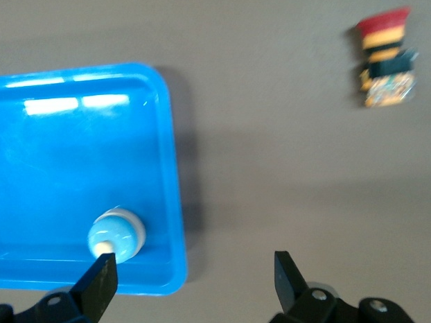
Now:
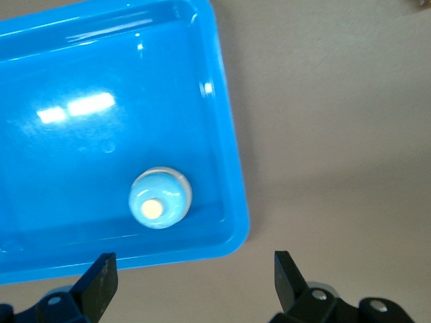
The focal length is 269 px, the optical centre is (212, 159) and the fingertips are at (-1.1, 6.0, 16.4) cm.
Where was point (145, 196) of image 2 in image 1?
[100, 237]
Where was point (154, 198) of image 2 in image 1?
[107, 240]
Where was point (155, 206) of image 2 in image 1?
[107, 246]
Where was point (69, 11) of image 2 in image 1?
[51, 76]
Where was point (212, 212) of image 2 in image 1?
[160, 253]
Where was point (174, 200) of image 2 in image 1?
[125, 242]
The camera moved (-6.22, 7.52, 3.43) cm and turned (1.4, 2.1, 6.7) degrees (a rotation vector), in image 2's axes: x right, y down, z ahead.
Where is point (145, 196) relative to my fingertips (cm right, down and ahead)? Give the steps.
Same point in image 1: (100, 237)
Lens distortion: small
With the camera's turn undone = (100, 237) rotated by (-1.4, -2.1, -6.7) degrees = (98, 259)
Parallax in y = 259 − 196 = 63 px
Pixels from centre = 259 − 159 = 100 px
Depth = (focal length × move down − pixels from centre × move ahead) ÷ parallax = (269 × 7.52 − 100 × 3.43) ÷ 63 = (2022.88 − 343) ÷ 63 = 1679.88 ÷ 63 = 26.7 cm
Right of the camera = (x − centre x) × depth ÷ focal length = (145 − 212) × 26.7 ÷ 269 = -6.7 cm
Down from the camera = (y − centre y) × depth ÷ focal length = (196 − 159) × 26.7 ÷ 269 = 3.7 cm
From the fingertips = (right, down, depth) − fingertips = (-6.7, 3.7, 26.7) − (-1.1, 6.0, 16.4) = (-5.6, -2.3, 10.3) cm
Between the fingers? no
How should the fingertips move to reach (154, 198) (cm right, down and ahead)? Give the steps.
Same point in image 1: (107, 240)
Lens distortion: small
With the camera's turn undone = (107, 240) rotated by (-1.4, -2.1, -6.7) degrees = (105, 261)
Parallax in y = 261 − 198 = 63 px
Pixels from centre = 261 − 159 = 102 px
Depth = (focal length × move down − pixels from centre × move ahead) ÷ parallax = (269 × 7.52 − 102 × 3.43) ÷ 63 = (2022.88 − 349.86) ÷ 63 = 1673.02 ÷ 63 = 26.6 cm
Right of the camera = (x − centre x) × depth ÷ focal length = (154 − 212) × 26.6 ÷ 269 = -5.7 cm
Down from the camera = (y − centre y) × depth ÷ focal length = (198 − 159) × 26.6 ÷ 269 = 3.9 cm
From the fingertips = (right, down, depth) − fingertips = (-5.7, 3.9, 26.6) − (-1.1, 6.0, 16.4) = (-4.6, -2.1, 10.2) cm
Between the fingers? no
